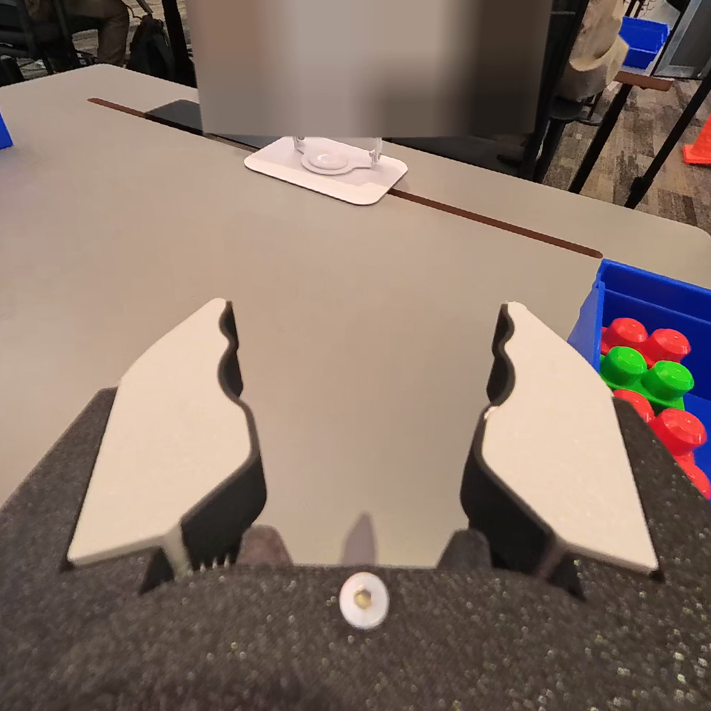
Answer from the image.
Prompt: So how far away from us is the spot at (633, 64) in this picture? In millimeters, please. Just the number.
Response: 1265

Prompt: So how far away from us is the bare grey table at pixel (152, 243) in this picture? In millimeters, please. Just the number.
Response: 459

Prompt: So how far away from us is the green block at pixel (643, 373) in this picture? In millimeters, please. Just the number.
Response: 296

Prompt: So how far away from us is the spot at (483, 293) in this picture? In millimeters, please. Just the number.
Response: 443

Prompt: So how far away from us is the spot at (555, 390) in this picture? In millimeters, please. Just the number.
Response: 87

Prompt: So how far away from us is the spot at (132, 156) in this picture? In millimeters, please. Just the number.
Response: 586

